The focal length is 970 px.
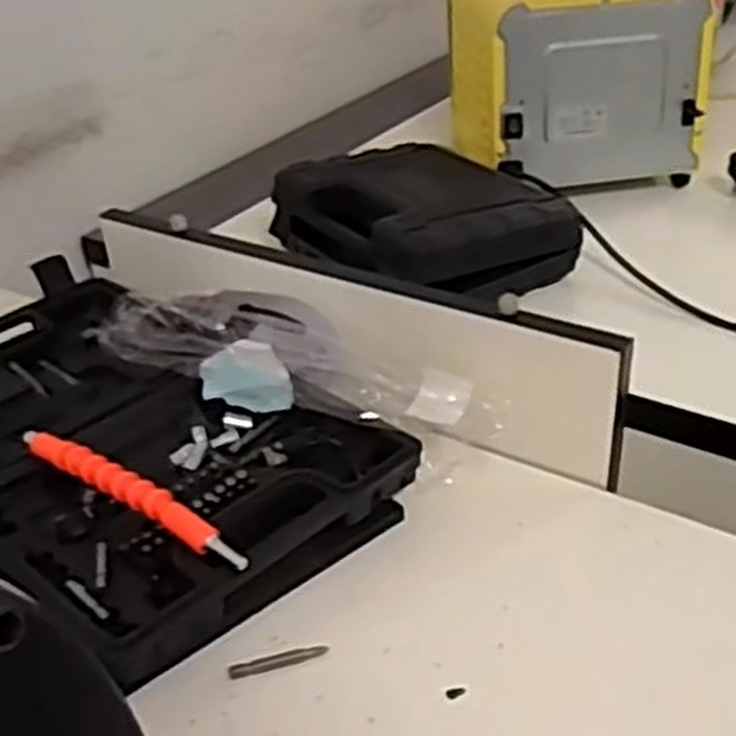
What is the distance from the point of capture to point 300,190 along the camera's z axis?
0.757 metres

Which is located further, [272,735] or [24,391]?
[24,391]

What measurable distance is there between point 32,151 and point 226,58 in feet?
0.791

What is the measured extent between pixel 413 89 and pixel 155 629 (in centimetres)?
89.6

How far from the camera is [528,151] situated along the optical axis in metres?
0.831

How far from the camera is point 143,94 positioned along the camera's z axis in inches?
35.61

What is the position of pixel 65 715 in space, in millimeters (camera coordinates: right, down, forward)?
(-91, 105, 289)

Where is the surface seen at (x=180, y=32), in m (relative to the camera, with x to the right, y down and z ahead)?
(-0.176, -0.315, 0.935)

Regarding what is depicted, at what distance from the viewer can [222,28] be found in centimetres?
97.2

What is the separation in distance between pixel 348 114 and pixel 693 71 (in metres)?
0.449

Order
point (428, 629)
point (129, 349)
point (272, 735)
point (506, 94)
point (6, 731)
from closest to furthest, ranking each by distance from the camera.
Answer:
point (6, 731) < point (272, 735) < point (428, 629) < point (129, 349) < point (506, 94)

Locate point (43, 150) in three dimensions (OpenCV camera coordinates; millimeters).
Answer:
(-273, -183, 834)

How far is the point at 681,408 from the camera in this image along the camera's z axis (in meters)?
0.595

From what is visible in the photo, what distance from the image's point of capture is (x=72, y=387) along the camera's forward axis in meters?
0.645

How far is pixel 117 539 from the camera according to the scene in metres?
0.496

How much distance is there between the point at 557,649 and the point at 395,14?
90.6 cm

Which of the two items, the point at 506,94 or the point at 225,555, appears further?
the point at 506,94

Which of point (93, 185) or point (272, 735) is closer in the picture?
point (272, 735)

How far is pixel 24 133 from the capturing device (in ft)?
2.687

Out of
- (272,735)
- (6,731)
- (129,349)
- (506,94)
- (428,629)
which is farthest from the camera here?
(506,94)

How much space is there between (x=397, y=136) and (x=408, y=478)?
666 millimetres

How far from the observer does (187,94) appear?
94.4 centimetres

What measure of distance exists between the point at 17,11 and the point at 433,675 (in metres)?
0.647
